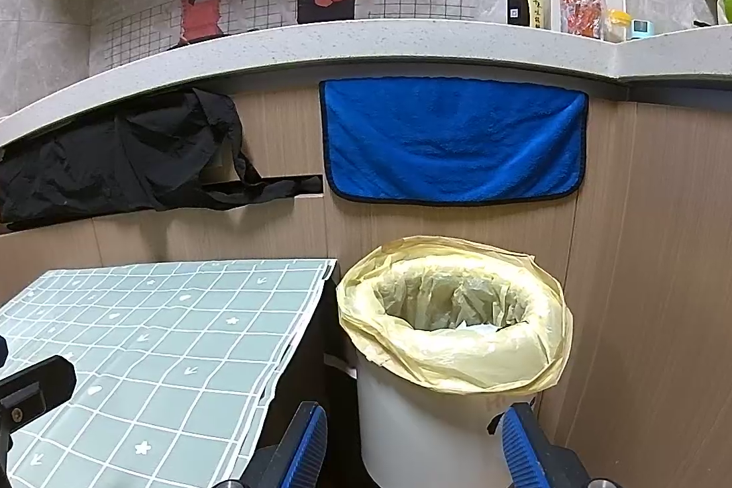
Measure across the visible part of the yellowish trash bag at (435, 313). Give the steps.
Physical span ≈ 24.6 cm
Edges: (337, 304), (571, 327)
Apparent span = √((571 - 337)² + (327 - 304)²) = 235 px
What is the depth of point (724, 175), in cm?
28.9
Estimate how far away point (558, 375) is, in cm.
37.3
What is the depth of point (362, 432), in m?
0.517
